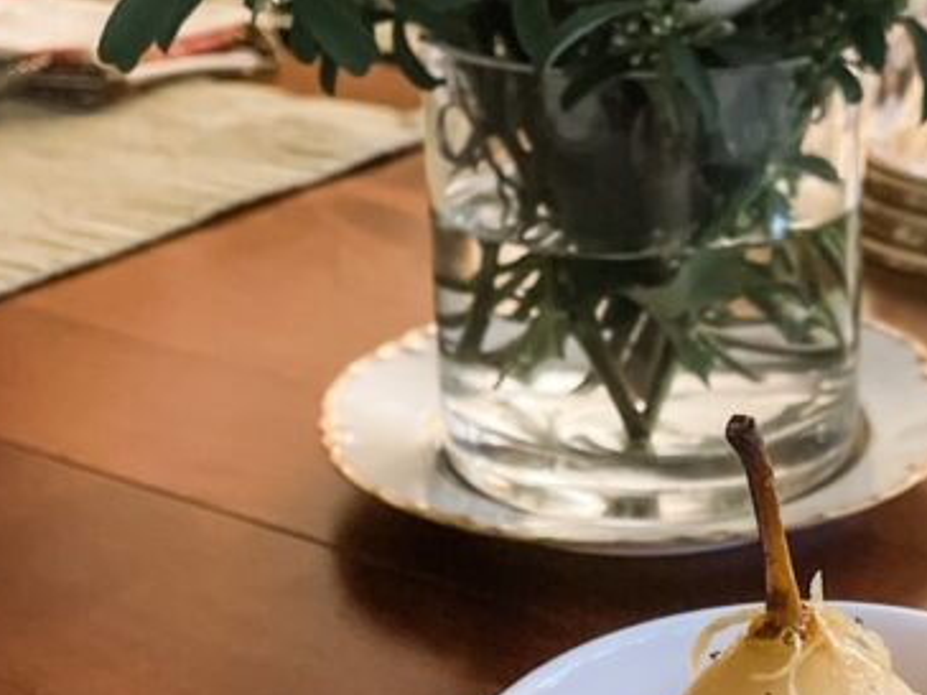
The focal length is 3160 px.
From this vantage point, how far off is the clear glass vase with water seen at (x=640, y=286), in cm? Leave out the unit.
69.2
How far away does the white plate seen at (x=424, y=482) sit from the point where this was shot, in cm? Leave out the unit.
72.5
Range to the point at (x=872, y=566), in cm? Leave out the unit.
70.8
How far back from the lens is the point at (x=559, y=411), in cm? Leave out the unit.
71.4
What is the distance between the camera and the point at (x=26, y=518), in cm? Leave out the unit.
72.7
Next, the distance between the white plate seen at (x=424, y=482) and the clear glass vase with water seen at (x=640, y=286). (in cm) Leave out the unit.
7.5
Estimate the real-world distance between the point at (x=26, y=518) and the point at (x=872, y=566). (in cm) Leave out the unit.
19.5
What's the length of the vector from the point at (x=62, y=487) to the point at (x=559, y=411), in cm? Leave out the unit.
12.3
